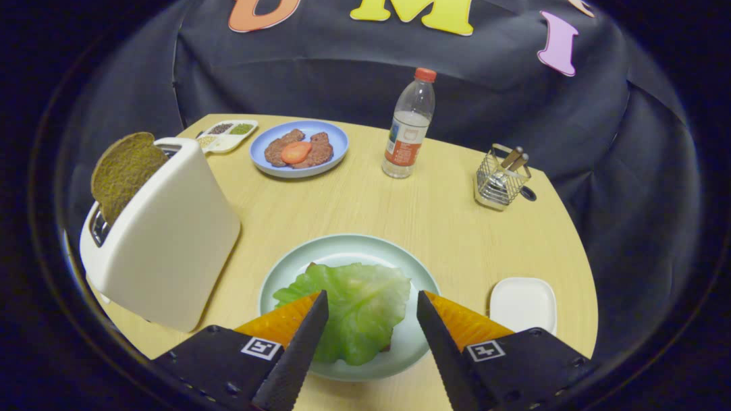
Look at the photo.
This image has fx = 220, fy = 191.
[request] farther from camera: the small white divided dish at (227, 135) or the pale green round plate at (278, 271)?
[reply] small white divided dish
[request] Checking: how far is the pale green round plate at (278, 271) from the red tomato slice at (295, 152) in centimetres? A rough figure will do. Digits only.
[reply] 26
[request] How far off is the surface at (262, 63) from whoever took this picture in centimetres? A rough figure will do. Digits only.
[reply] 48
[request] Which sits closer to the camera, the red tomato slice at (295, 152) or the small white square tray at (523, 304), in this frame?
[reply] small white square tray
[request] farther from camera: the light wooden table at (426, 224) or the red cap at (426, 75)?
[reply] light wooden table
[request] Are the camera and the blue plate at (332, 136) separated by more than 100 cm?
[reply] No
